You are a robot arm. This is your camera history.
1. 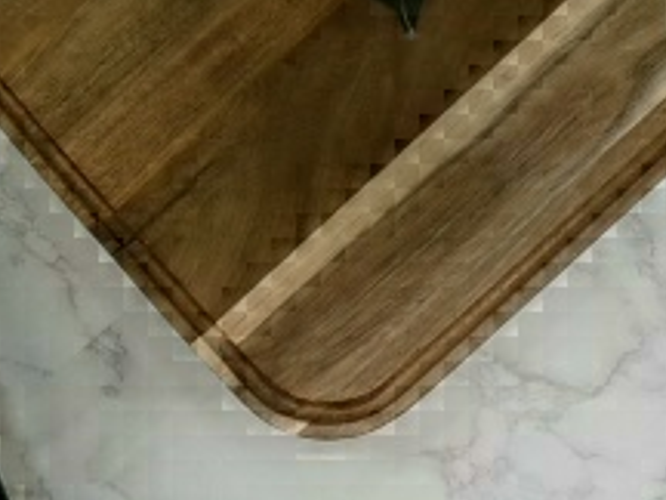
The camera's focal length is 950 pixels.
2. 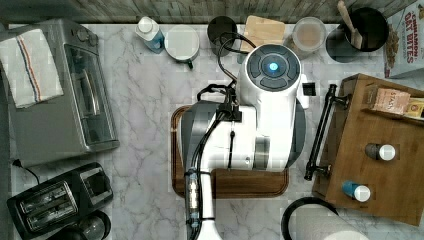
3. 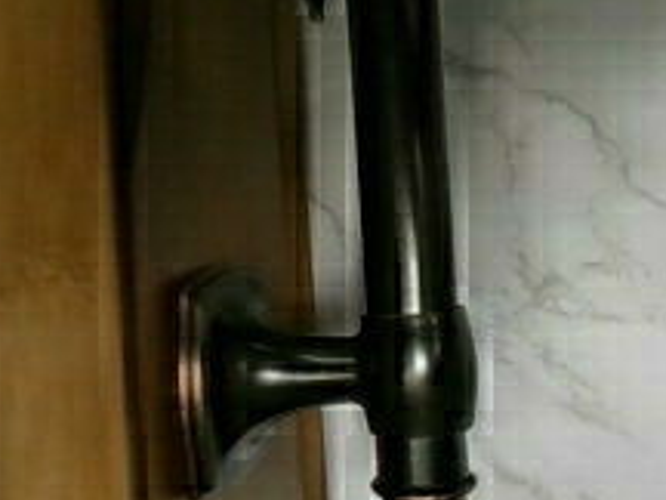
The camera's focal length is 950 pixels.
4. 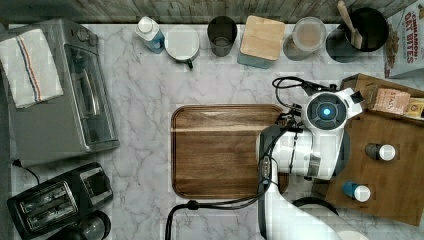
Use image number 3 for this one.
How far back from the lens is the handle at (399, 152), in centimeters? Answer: 21.3 cm.
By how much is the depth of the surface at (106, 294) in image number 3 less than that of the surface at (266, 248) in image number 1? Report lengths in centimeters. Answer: 25.2 cm.
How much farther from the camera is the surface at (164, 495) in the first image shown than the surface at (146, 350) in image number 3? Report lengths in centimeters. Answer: 25.9 cm.
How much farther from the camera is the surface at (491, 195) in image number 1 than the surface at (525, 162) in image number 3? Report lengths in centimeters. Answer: 14.0 cm.
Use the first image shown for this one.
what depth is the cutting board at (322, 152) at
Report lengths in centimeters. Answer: 43.7 cm.
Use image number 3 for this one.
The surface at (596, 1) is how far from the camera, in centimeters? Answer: 27.8 cm.
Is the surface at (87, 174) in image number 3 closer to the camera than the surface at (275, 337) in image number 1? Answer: Yes.
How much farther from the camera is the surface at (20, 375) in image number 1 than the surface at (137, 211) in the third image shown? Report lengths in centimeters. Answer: 27.4 cm.
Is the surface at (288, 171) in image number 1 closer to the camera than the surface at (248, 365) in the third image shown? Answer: No.
